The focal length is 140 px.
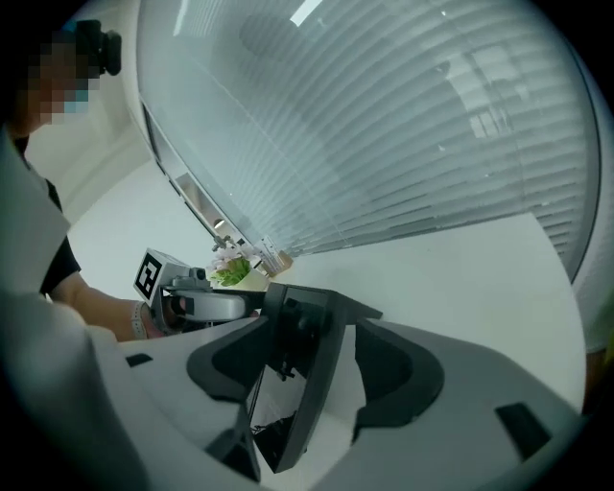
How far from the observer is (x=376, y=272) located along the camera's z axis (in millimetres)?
230

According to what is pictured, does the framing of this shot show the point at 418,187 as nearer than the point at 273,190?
Yes

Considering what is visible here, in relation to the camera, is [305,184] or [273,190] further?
[273,190]

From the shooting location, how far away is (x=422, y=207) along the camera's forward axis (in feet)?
0.676

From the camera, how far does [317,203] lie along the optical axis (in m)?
0.347

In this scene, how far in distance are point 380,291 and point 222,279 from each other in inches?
18.47

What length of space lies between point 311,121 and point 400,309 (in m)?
0.326

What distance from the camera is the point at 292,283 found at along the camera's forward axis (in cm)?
40.6

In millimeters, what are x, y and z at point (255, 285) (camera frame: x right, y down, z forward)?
(-179, 142, 473)

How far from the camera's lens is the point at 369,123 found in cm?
16.8

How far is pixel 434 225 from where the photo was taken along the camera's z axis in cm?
21.1

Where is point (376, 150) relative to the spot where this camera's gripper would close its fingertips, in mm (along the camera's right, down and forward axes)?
(115, -201, 85)

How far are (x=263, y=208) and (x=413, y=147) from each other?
457 mm

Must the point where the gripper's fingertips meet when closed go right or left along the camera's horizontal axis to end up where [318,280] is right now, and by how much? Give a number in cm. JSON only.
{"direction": "right", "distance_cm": 3.3}

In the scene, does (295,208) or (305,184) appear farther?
(295,208)

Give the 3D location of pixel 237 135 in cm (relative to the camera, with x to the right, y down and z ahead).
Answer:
(-19.1, -29.5, 31.8)

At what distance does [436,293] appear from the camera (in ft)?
0.439

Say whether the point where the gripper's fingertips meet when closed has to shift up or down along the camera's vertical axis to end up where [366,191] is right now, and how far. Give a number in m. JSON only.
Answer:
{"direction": "up", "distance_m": 0.152}

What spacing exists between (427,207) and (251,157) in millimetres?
426

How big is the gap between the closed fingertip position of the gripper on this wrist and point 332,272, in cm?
22.0

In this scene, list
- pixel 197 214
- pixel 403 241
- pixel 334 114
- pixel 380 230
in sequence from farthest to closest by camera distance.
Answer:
1. pixel 197 214
2. pixel 380 230
3. pixel 403 241
4. pixel 334 114

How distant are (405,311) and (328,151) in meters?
0.282

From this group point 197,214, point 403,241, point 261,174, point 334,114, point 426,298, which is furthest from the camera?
point 197,214

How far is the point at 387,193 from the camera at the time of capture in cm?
23.1

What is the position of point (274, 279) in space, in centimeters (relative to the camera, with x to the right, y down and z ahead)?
(-11.9, 12.8, 50.6)

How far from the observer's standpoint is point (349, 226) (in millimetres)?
336

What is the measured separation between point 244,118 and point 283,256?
42.6 centimetres
